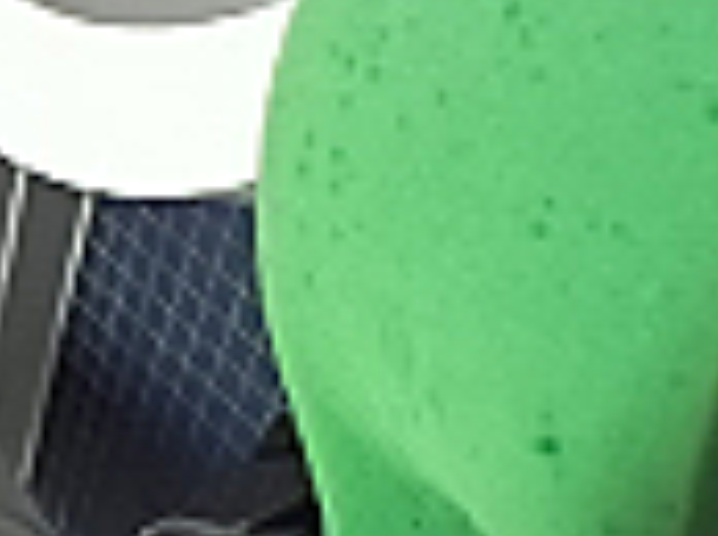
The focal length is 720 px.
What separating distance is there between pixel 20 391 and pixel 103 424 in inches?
6.65

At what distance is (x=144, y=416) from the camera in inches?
44.23

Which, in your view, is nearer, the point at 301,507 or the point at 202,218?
the point at 301,507

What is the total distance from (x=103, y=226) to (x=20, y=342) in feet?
0.809

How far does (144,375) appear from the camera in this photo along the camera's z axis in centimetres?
110.7

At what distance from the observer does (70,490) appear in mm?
1285

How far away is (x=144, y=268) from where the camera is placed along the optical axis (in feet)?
3.504

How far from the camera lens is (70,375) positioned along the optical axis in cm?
122.4

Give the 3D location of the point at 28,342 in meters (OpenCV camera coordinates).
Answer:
(-0.518, 0.117, 1.201)

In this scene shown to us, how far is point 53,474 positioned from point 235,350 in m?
0.544

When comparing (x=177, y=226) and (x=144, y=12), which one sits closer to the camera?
(x=144, y=12)

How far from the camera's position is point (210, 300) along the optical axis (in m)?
0.994

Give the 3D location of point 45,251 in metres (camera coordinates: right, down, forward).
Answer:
(-0.464, -0.025, 1.128)

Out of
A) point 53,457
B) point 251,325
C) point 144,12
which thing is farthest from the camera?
point 53,457

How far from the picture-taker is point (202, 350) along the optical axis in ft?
3.344

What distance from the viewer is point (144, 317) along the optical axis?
42.74 inches

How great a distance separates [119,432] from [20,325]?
225 millimetres
